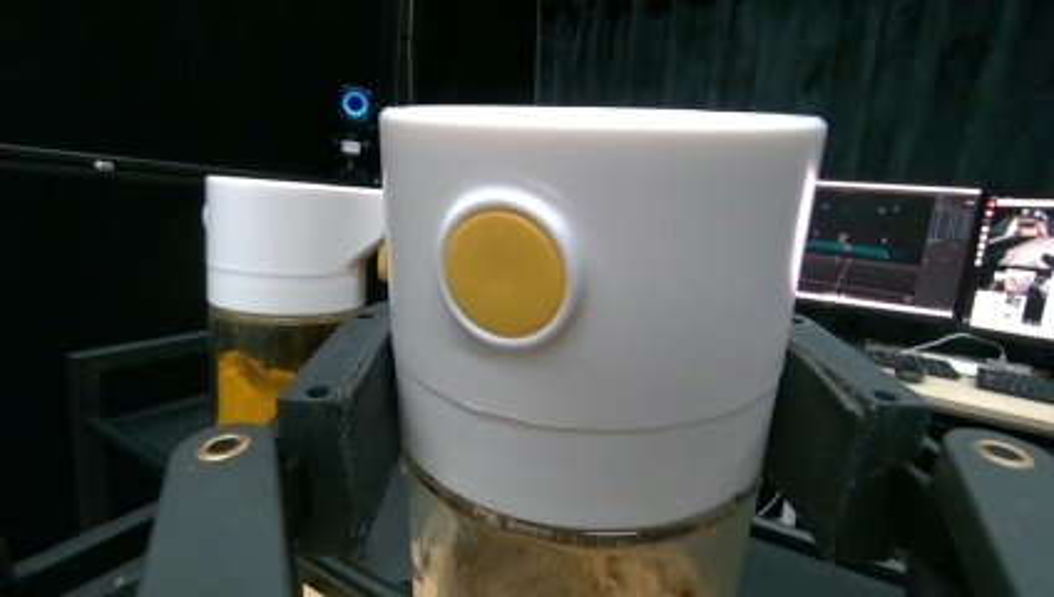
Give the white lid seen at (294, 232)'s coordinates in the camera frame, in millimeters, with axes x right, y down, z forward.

(-74, -21, 173)

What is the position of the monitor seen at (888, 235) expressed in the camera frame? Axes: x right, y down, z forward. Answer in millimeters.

(982, -171, 1454)

